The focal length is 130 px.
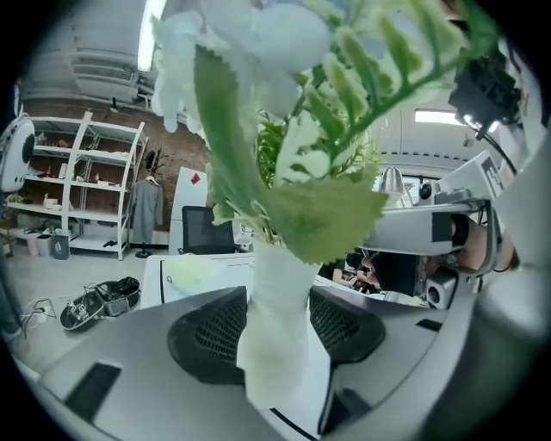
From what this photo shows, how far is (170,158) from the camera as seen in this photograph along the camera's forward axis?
75.42 inches

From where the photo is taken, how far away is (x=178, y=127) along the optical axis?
1863 mm

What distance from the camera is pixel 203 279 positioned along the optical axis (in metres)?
0.250

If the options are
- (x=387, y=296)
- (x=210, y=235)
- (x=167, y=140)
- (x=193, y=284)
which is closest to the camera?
(x=193, y=284)

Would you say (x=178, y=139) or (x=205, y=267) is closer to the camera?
(x=205, y=267)

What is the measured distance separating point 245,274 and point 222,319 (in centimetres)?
39.3

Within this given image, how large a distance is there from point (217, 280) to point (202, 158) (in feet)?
9.658

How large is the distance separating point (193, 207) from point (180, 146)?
2.068 metres

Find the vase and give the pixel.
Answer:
(276, 337)

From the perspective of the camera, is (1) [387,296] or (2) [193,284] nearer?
(2) [193,284]

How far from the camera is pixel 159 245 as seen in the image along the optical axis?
1.995m

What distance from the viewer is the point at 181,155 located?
205.6 centimetres

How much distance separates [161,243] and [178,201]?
1.045 meters

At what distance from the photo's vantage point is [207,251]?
97.9cm

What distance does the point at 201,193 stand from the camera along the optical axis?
77.99 inches

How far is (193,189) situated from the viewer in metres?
1.866

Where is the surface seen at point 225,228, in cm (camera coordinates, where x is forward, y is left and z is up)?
(117.4, 49.0, -6.2)

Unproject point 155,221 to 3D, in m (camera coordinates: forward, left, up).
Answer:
(1.604, 1.911, 0.005)
